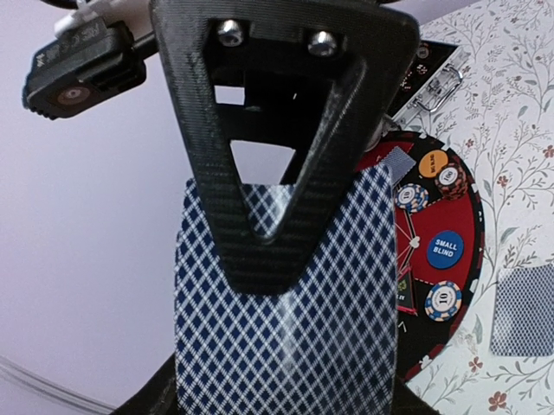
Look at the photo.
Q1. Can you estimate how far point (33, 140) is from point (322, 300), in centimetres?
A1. Roughly 64.5 centimetres.

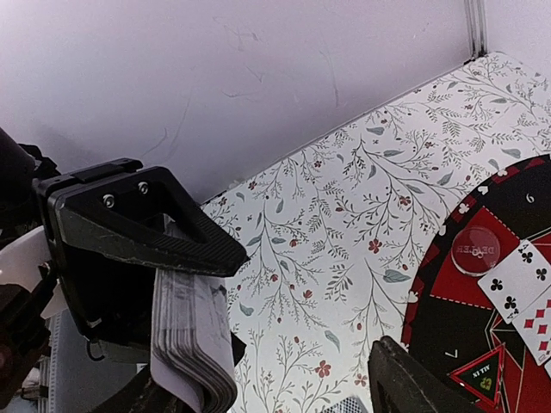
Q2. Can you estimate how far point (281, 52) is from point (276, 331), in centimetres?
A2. Roughly 42.7 centimetres.

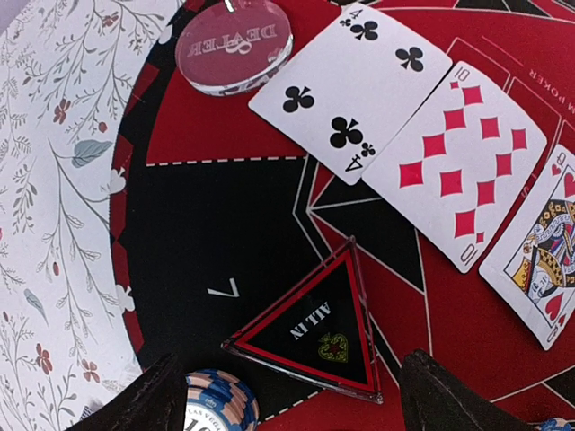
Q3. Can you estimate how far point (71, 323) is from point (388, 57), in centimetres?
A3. Roughly 21.9 centimetres.

